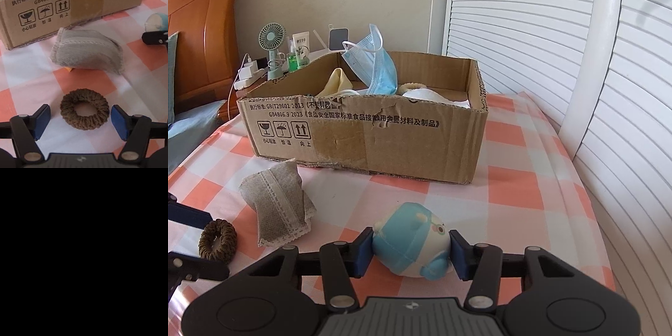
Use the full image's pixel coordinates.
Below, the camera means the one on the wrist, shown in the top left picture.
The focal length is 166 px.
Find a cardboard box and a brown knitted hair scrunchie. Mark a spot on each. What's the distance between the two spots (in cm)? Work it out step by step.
Cardboard box: pixel (74, 8), depth ≈ 21.7 cm
Brown knitted hair scrunchie: pixel (84, 109), depth ≈ 15.7 cm
Gap in the image plane ≈ 12.3 cm
Depth gap = 21.7 − 15.7 = 6.0 cm
Straight-line distance = √(gap in the image plane² + depth gap²) = √(12.3² + 6.0²) = 13.7 cm
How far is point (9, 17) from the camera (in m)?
0.17
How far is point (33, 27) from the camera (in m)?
0.20
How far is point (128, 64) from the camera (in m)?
0.20
